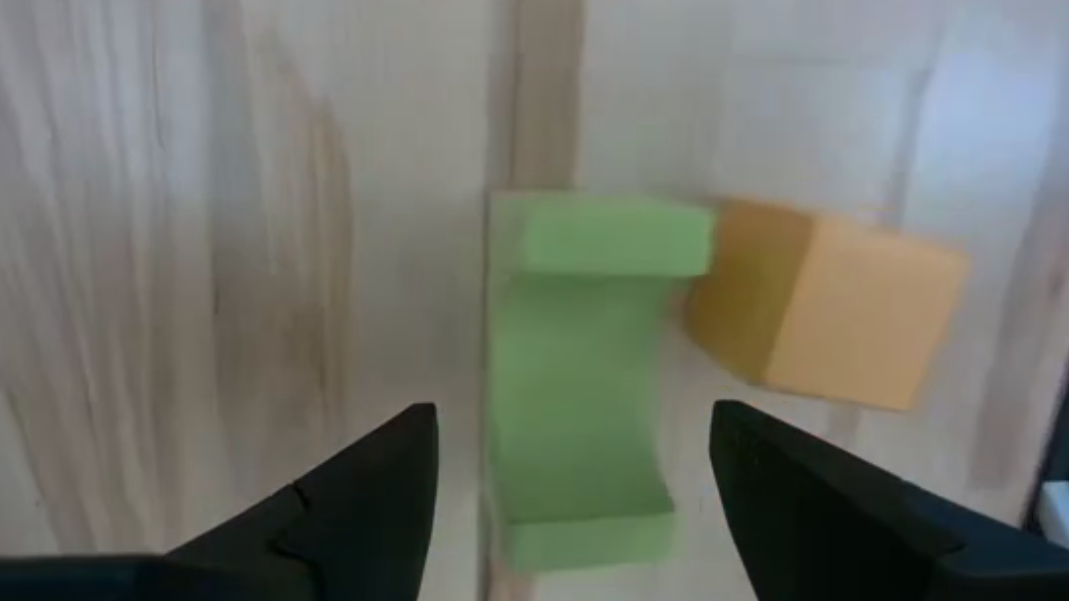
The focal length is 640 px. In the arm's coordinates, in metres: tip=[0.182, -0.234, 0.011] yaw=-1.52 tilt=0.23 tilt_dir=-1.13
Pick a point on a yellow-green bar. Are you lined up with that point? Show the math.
Yellow-green bar: at (579, 404)
Spot straight below the gripper: (566, 420)
Error right in the image ≈ 0.003 m
Error up in the image ≈ 0.002 m
Image right, in the arm's axes = (cos(yaw), sin(yaw)) = (cos(-1.52), sin(-1.52)) = (0.051, -0.999)
Image up, in the arm's axes = (-sin(yaw), cos(yaw)) = (0.999, 0.051)
Move = error right × image right + error up × image up = 0.003 × (0.051, -0.999) + 0.002 × (0.999, 0.051) = (0.002, -0.003) m
Goal = tip + move = (0.182, -0.234) + (0.002, -0.003) = (0.184, -0.237) m
Length of the move = √(0.002² + (-0.003)²) = 0.004 m
Lined up (within 0.02 m)? 0.004 < 0.02, so yes
